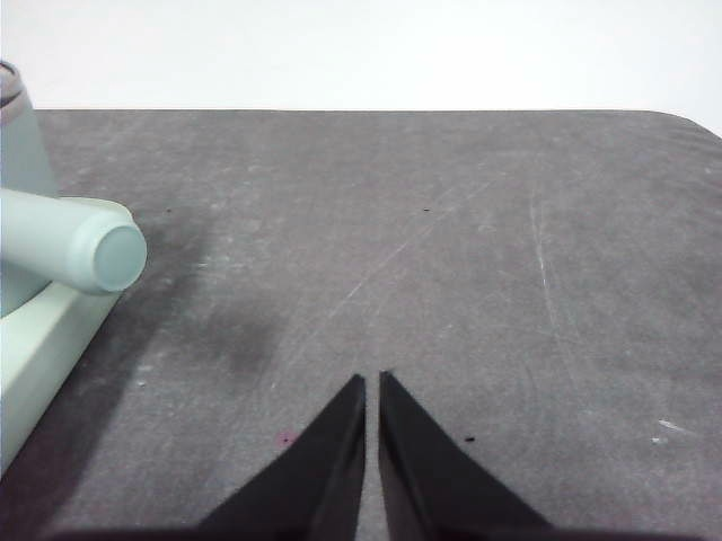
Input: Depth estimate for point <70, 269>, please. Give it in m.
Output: roughly 0.18 m
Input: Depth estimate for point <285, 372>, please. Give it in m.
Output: roughly 0.29 m
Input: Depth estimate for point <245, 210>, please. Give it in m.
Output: roughly 0.44 m
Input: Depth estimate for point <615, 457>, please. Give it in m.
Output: roughly 0.25 m
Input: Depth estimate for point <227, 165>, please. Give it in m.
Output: roughly 0.52 m
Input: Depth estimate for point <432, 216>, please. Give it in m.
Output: roughly 0.44 m
